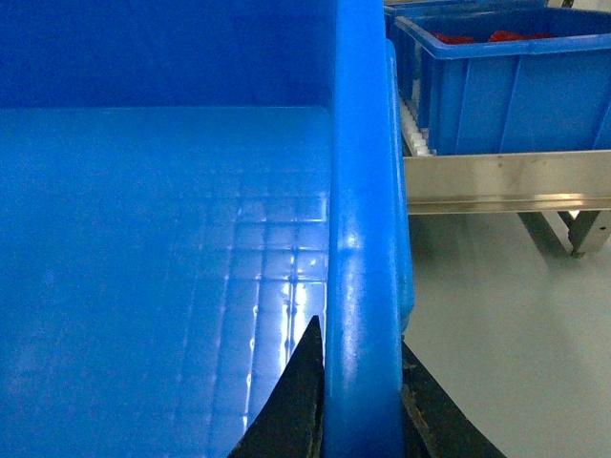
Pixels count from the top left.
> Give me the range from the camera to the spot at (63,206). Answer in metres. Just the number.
0.283
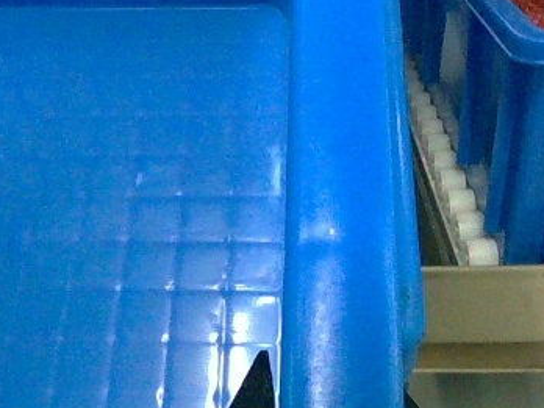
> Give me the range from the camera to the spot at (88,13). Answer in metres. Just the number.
0.314
